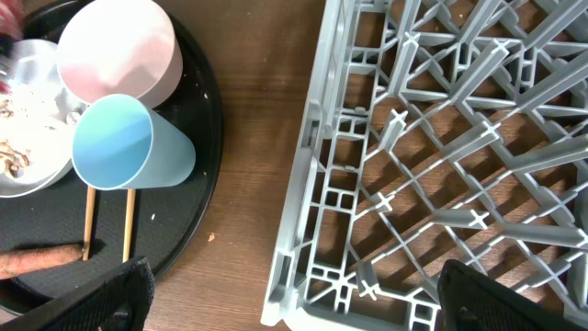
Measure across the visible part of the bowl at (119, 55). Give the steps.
Physical span ≈ 12.2 cm
Edges: (58, 54), (180, 54)
Span in the image = 180 − 58 = 122 px
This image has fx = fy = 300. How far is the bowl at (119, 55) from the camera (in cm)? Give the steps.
Distance = focal length × physical span ÷ span in the image = 300 × 12.2 ÷ 122 = 30.0 cm
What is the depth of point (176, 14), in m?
0.349
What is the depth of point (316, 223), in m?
0.265
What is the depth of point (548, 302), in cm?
23.0
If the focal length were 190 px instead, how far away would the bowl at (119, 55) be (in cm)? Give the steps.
Distance = focal length × physical span ÷ span in the image = 190 × 12.2 ÷ 122 = 19.0 cm
